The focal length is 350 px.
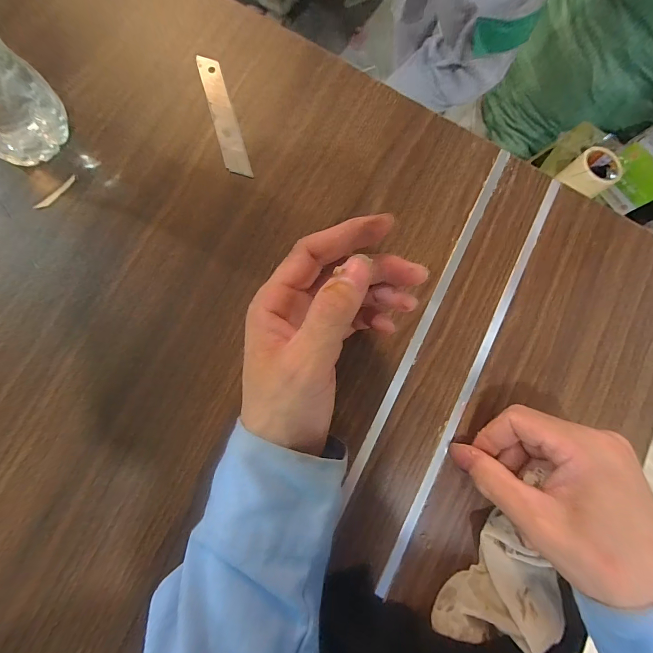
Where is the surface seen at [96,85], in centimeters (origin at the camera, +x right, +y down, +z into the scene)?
(-17.1, -18.0, 25.8)

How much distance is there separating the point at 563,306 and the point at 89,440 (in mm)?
361

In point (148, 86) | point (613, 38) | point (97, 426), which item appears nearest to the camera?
point (97, 426)

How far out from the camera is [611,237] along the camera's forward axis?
0.292 metres

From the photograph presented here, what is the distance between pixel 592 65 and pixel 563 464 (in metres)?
1.277

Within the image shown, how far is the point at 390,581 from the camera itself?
23.3cm

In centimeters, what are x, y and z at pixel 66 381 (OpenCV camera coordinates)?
(-17.6, 3.7, 23.5)

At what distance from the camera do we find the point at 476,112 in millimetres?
1294

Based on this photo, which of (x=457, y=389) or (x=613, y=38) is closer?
(x=457, y=389)

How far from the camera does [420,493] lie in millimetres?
244

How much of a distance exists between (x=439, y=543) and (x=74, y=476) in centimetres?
24.8

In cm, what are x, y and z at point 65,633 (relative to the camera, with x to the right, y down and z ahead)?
(-16.0, 18.8, 21.3)

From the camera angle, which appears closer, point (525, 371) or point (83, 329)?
point (83, 329)

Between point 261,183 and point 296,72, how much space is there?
0.104 metres

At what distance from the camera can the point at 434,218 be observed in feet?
0.901

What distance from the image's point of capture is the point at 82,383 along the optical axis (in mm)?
235

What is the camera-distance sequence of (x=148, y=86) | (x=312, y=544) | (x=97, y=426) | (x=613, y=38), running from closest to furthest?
(x=312, y=544), (x=97, y=426), (x=148, y=86), (x=613, y=38)

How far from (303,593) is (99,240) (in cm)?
25.5

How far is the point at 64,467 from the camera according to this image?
22.6 cm

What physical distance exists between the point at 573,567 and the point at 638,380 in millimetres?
172

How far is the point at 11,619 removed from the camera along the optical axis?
209 mm

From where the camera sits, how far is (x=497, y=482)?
8.56 inches

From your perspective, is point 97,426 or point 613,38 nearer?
point 97,426
